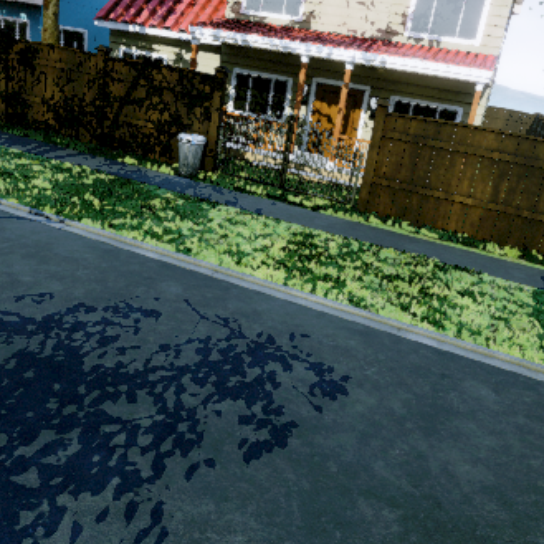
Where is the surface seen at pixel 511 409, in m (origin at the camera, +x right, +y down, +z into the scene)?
(2.57, 1.44, 5.78)

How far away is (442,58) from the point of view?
1218 cm

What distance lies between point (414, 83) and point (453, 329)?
9.27 meters

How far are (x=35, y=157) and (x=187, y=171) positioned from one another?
11.3 ft

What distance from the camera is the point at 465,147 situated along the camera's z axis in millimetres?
10505

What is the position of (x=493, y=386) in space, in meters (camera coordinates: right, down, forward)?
(2.54, 1.28, 6.17)

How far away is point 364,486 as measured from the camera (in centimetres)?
443

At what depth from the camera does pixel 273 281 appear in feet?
26.0

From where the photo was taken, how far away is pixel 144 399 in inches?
198

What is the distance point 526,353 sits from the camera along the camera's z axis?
6881 millimetres

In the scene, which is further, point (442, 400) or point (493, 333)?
point (493, 333)

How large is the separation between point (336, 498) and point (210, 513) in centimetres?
98

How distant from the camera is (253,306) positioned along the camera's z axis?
7119mm

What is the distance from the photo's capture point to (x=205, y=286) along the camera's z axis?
24.5 ft

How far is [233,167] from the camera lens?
13.5 meters

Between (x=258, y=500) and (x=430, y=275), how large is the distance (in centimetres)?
571

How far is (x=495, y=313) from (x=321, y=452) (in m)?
4.47

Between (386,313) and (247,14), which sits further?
(247,14)

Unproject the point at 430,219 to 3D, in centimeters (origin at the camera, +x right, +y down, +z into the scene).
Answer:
(342, -117, 1125)

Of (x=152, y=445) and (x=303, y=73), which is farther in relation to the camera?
(x=303, y=73)

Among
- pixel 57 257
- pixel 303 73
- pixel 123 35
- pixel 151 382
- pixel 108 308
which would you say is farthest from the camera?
pixel 123 35

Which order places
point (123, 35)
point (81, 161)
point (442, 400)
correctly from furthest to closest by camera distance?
point (123, 35), point (81, 161), point (442, 400)

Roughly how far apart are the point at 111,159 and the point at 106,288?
284 inches
